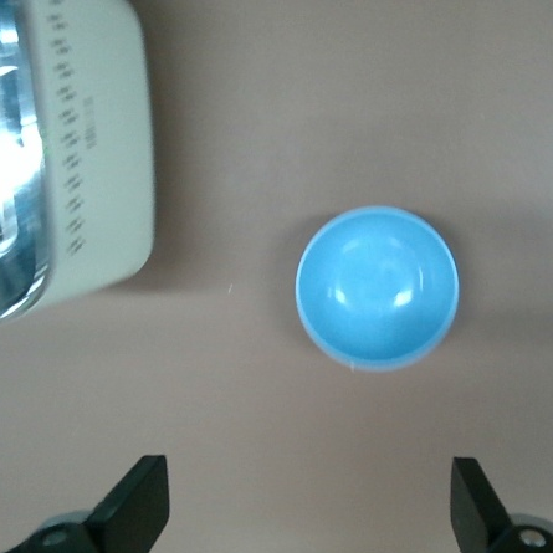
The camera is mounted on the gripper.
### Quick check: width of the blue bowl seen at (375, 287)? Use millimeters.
about 139 mm

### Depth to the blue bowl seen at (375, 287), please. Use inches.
about 17 in

